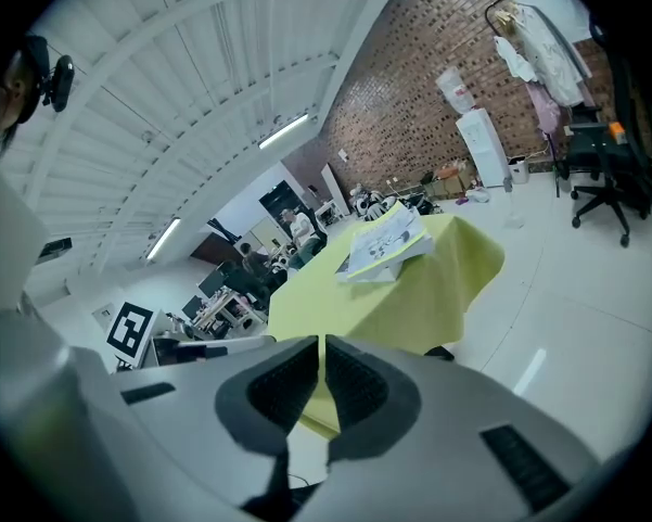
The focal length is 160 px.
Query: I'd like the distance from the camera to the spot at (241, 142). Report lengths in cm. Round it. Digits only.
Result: 264
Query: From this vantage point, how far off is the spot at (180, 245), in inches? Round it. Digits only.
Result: 137
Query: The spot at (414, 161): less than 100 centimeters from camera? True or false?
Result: False
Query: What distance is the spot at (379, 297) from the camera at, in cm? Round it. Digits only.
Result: 32
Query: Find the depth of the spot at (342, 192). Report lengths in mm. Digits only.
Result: 5092
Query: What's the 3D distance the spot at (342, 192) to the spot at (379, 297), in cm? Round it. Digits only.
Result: 531
